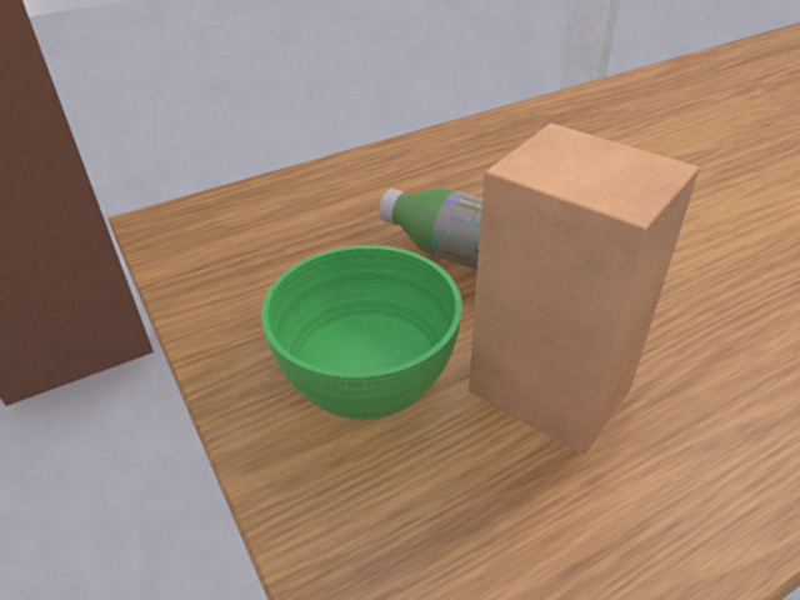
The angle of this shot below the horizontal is 41°.
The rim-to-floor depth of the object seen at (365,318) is 5cm.
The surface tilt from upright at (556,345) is 0°.
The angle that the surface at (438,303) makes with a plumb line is 12°.
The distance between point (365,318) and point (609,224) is 24cm.
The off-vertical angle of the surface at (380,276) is 12°.
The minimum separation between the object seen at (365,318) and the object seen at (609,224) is 1cm.
